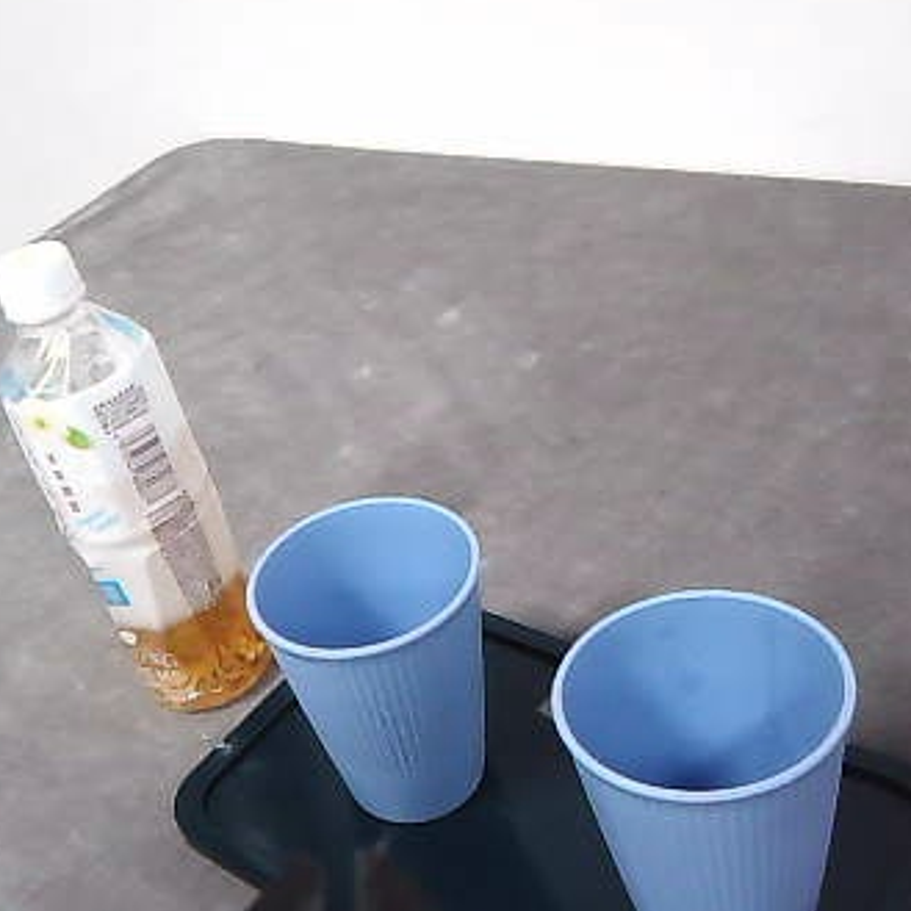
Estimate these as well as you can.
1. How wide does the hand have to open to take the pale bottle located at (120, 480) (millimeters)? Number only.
61
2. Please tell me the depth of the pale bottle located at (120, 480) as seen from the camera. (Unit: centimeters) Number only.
46.7
